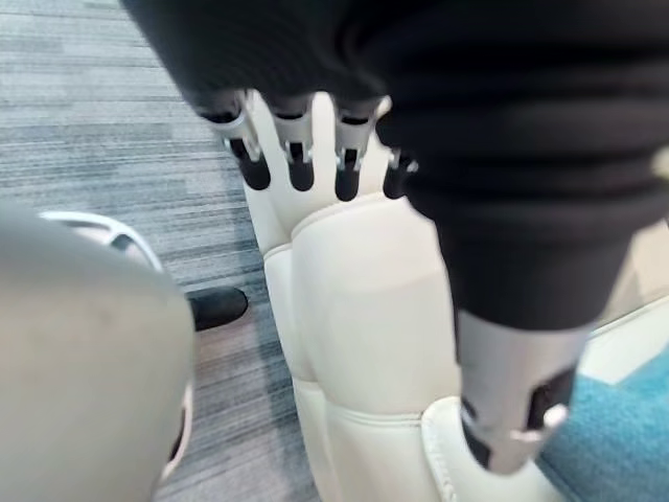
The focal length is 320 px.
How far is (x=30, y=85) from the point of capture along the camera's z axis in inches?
20.44

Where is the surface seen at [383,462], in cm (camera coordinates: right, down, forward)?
(3.3, 16.7, 26.1)

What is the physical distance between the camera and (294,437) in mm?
580

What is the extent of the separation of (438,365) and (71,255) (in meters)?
0.261

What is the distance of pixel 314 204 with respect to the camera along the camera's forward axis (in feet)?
0.966

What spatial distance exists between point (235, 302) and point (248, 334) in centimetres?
6.6

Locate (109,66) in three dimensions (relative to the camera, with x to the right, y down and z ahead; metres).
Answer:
(-0.425, -0.352, 0.569)

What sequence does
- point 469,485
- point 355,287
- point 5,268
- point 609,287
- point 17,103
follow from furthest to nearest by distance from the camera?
1. point 17,103
2. point 355,287
3. point 469,485
4. point 5,268
5. point 609,287

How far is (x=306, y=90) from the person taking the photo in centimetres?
7.6

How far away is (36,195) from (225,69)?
0.633 m

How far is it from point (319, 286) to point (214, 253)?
1.197 feet

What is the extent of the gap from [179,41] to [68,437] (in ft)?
0.536

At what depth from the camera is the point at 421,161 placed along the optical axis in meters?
0.058

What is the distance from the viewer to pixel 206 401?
53.8 centimetres

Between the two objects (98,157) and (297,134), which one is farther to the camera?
(98,157)

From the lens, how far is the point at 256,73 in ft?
0.234

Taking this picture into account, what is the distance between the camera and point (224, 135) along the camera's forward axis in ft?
0.407

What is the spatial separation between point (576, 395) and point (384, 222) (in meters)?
0.190

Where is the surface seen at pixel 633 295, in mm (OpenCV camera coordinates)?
(355, 43, 384)

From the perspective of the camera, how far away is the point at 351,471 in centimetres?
28.8

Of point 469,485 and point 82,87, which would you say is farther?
point 82,87

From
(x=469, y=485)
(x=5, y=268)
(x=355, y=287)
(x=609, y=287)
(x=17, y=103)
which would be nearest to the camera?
(x=609, y=287)

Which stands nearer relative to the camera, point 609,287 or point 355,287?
point 609,287
